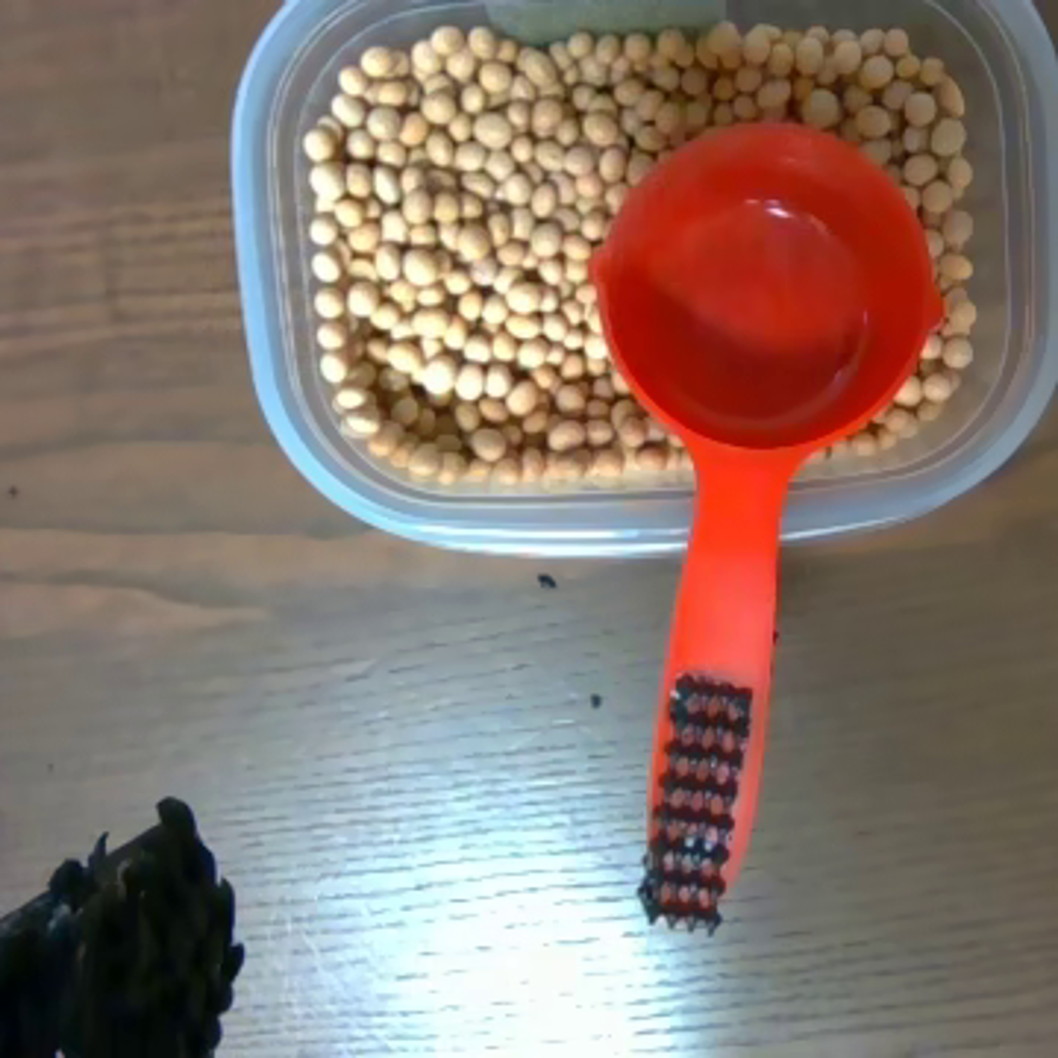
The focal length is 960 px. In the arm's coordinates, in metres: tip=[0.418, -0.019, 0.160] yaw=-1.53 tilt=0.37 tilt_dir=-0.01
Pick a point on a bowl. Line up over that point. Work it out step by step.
Bowl: at (856, 495)
Where the gripper would land: (654, 677)
Offset right in the image ≈ 0.041 m
Offset up in the image ≈ 0.035 m
Image right, in the arm's axes = (cos(yaw), sin(yaw)) = (cos(-1.53), sin(-1.53)) = (0.041, -0.999)
Image up, in the arm's axes = (-sin(yaw), cos(yaw)) = (0.999, 0.041)
Move = offset right * image right + offset up * image up = 0.041 * (0.041, -0.999) + 0.035 * (0.999, 0.041) = (0.037, -0.040) m
Goal = tip + move = (0.418, -0.019) + (0.037, -0.040) = (0.455, -0.059) m
Length of the move = sqrt(0.037^2 + (-0.040)^2) = 0.054 m
Lined up to begin with (within 0.02 m)? 0.054 >= 0.02, so no
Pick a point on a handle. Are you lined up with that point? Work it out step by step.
Handle: at (724, 592)
Where the gripper would land: (654, 677)
Offset right in the image ≈ 0.013 m
Offset up in the image ≈ 0.016 m
Image right, in the arm's axes = (cos(yaw), sin(yaw)) = (cos(-1.53), sin(-1.53)) = (0.041, -0.999)
Image up, in the arm's axes = (-sin(yaw), cos(yaw)) = (0.999, 0.041)
Move = offset right * image right + offset up * image up = 0.013 * (0.041, -0.999) + 0.016 * (0.999, 0.041) = (0.017, -0.012) m
Goal = tip + move = (0.418, -0.019) + (0.017, -0.012) = (0.435, -0.031) m
Length of the move = sqrt(0.017^2 + (-0.012)^2) = 0.021 m
Lined up (within 0.02 m)? 0.021 >= 0.02, so no
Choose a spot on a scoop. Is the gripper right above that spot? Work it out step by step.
Scoop: at (771, 310)
Where the gripper would land: (654, 677)
Offset right in the image ≈ 0.023 m
Offset up in the image ≈ 0.073 m
Image right, in the arm's axes = (cos(yaw), sin(yaw)) = (cos(-1.53), sin(-1.53)) = (0.041, -0.999)
Image up, in the arm's axes = (-sin(yaw), cos(yaw)) = (0.999, 0.041)
Move = offset right * image right + offset up * image up = 0.023 * (0.041, -0.999) + 0.073 * (0.999, 0.041) = (0.074, -0.020) m
Goal = tip + move = (0.418, -0.019) + (0.074, -0.020) = (0.492, -0.039) m
Length of the move = sqrt(0.074^2 + (-0.020)^2) = 0.077 m
Lined up (within 0.02 m)? 0.077 >= 0.02, so no
